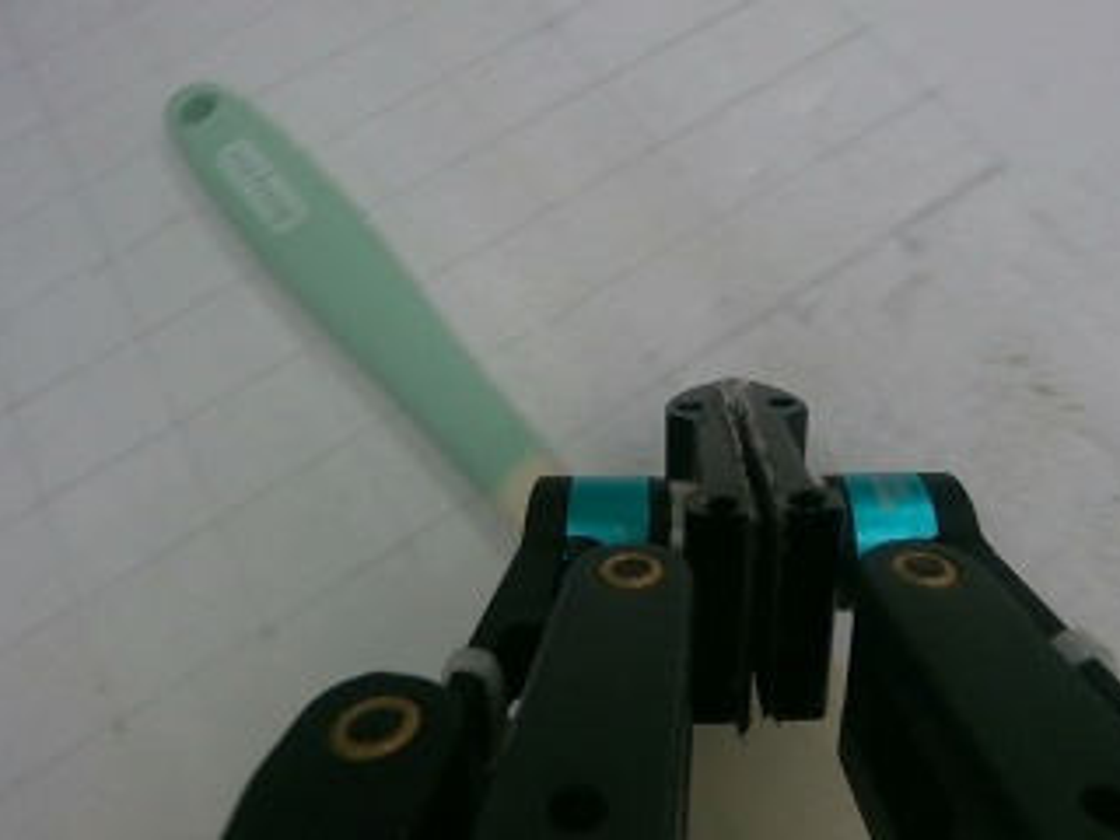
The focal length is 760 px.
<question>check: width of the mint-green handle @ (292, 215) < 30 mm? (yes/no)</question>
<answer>Yes.</answer>
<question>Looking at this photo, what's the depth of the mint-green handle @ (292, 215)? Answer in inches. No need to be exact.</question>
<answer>5 in.</answer>
